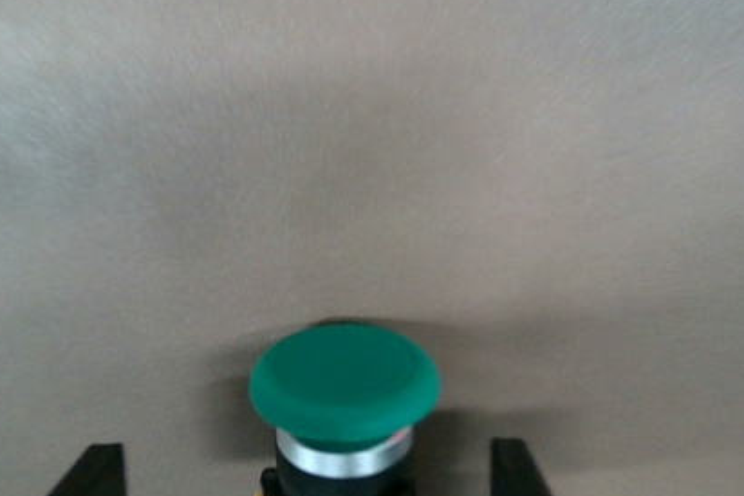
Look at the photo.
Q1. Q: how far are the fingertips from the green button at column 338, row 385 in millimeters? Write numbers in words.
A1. thirty-four millimetres

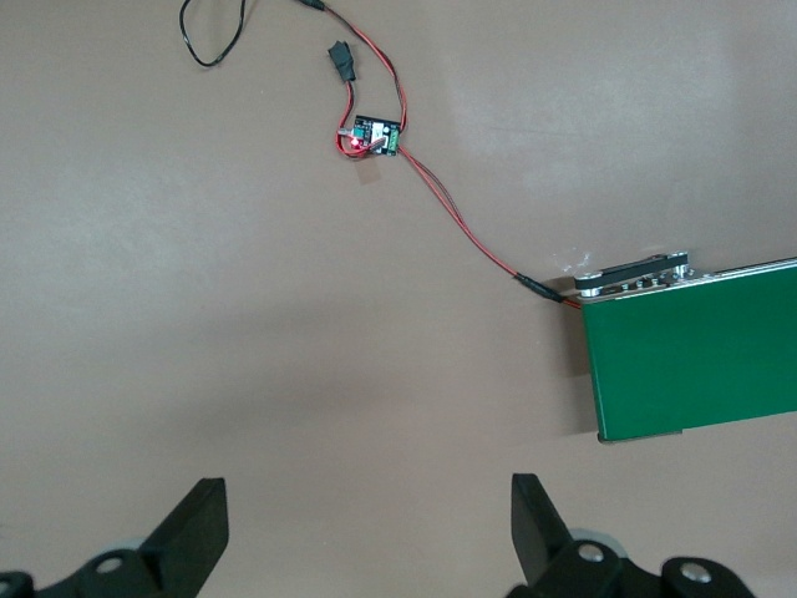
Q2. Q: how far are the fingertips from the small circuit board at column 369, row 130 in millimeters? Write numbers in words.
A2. four hundred twenty-seven millimetres

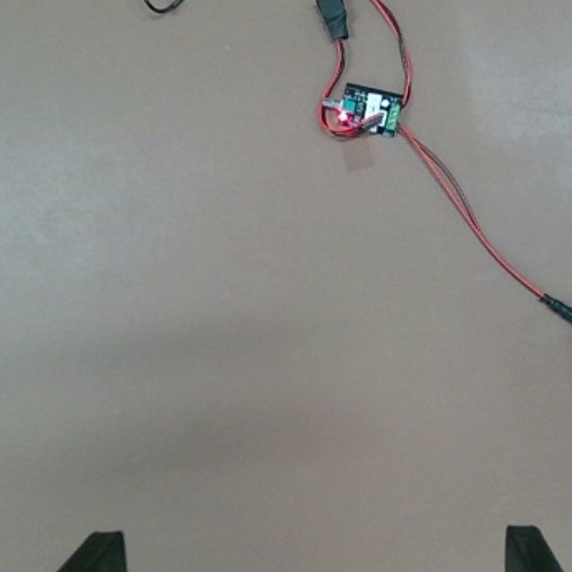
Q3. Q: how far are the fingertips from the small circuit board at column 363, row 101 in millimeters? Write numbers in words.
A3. four hundred thirty-one millimetres

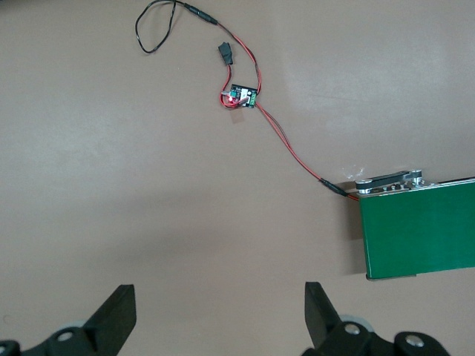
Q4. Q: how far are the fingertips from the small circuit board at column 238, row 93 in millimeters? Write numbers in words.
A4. four hundred twenty-nine millimetres

